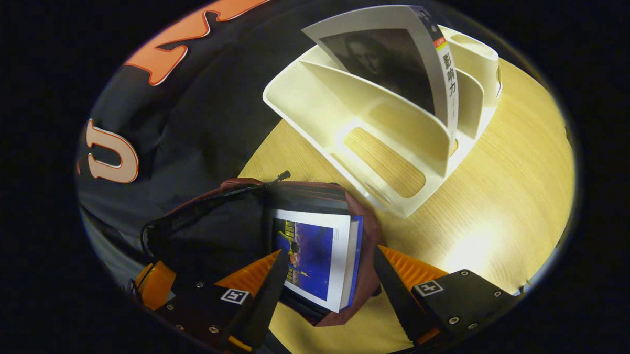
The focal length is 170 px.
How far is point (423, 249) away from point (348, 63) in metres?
0.318

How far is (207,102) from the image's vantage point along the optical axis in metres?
0.316

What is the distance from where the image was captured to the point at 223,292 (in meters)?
0.060

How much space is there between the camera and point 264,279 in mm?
89

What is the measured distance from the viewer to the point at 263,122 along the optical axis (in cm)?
47.5

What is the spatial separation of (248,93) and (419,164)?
0.433 metres

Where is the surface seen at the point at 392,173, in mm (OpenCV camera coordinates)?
(122, -7, 245)

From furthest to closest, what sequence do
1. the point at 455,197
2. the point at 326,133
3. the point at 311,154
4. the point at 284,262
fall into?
1. the point at 311,154
2. the point at 326,133
3. the point at 455,197
4. the point at 284,262

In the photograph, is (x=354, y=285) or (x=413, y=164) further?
(x=413, y=164)

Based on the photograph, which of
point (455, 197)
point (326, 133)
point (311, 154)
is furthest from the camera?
point (311, 154)

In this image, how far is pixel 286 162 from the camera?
1.385 ft

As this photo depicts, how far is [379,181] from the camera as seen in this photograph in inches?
10.05

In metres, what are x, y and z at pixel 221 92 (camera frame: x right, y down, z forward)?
(-0.237, -0.241, 0.321)

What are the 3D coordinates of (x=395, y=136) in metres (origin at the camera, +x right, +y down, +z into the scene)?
(0.127, -0.073, 0.237)

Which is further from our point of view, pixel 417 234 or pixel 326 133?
pixel 326 133

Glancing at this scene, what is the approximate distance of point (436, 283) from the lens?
56mm

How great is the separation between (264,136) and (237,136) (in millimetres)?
94

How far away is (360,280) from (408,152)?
9.22 inches

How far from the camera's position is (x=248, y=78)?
33.2cm

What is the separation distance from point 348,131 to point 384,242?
0.781 feet

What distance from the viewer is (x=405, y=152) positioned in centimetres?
23.7

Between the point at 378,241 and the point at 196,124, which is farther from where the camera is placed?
the point at 196,124

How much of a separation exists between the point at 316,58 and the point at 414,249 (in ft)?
1.181
